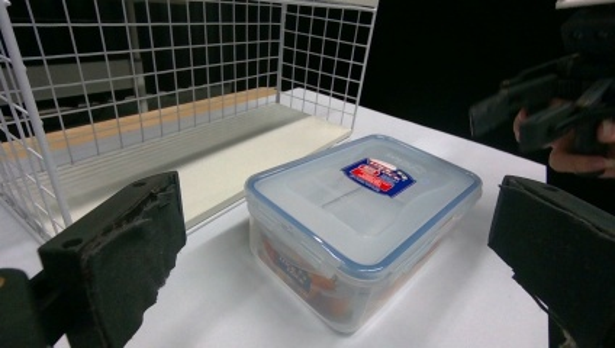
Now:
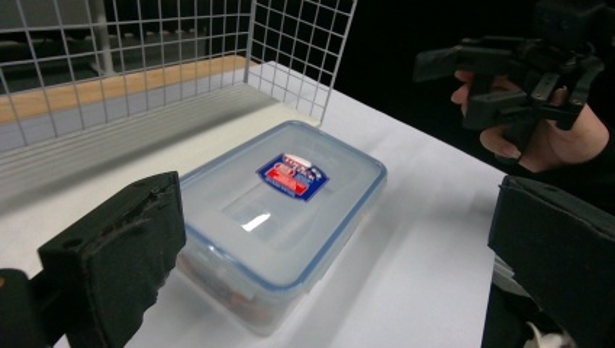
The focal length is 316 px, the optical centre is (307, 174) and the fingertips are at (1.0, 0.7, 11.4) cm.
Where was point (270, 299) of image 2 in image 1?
[351, 282]
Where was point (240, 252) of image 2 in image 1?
[322, 231]
